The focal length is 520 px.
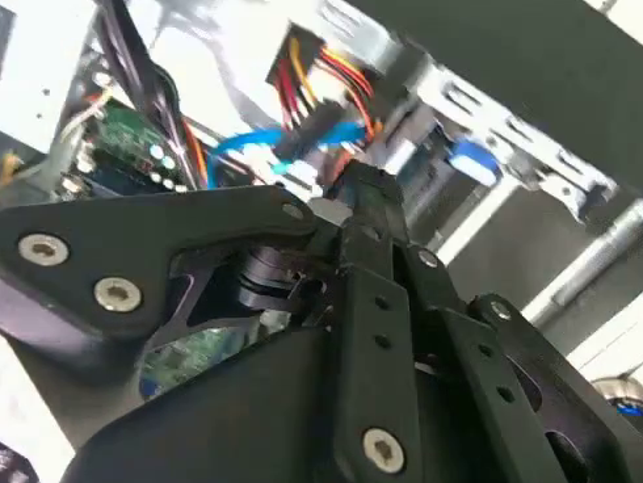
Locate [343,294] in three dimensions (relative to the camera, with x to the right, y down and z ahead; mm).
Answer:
(4, 9, 90)

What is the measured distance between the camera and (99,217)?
0.272ft

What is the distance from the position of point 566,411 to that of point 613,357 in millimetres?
405

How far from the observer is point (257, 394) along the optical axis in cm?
7.2

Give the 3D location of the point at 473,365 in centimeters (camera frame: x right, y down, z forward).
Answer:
(2.5, 2.1, 8.8)

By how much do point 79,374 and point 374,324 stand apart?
4.3 cm

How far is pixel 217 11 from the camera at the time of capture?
1.028ft

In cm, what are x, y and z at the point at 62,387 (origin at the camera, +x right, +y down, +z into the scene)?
(-3.3, 1.9, 6.7)

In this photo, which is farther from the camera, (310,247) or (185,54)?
(185,54)

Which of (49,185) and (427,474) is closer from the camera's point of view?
(427,474)

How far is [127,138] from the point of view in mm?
344

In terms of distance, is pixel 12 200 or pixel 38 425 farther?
pixel 12 200

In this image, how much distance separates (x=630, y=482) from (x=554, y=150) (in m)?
0.12

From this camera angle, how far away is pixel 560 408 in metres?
0.10

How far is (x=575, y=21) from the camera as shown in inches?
5.75

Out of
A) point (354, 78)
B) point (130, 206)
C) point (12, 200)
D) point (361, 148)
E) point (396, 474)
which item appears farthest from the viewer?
point (12, 200)

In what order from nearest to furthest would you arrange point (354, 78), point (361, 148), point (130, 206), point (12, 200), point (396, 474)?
point (396, 474), point (130, 206), point (354, 78), point (361, 148), point (12, 200)

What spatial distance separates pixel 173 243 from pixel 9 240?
24 mm

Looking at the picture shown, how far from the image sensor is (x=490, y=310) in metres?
0.12

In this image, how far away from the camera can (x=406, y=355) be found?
0.08 metres

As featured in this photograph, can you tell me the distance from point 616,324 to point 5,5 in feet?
1.50

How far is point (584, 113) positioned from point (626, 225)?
0.169 feet

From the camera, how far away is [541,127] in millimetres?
164
